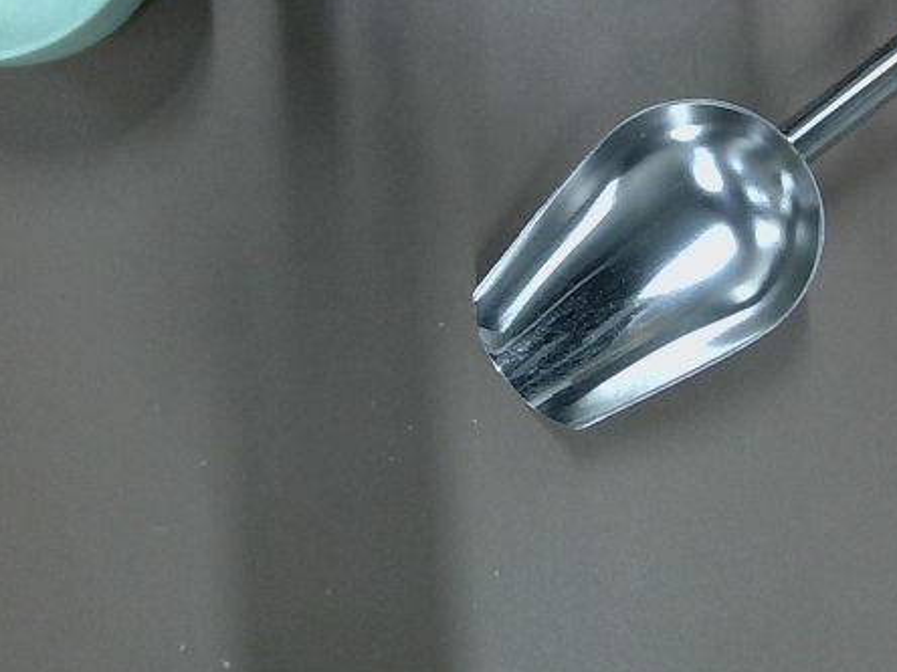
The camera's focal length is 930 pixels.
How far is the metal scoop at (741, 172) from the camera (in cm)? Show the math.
Real size ≈ 7.9 cm
Opposite edges: (672, 103), (819, 250)
Size in pixels = √((819 - 672)² + (250 - 103)²) = 208 px
Distance = focal length × real size / size in pixels = 930 × 7.9 / 208 = 35.3 cm
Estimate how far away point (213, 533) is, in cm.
38.9
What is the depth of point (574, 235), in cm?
37.0
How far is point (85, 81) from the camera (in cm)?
40.1
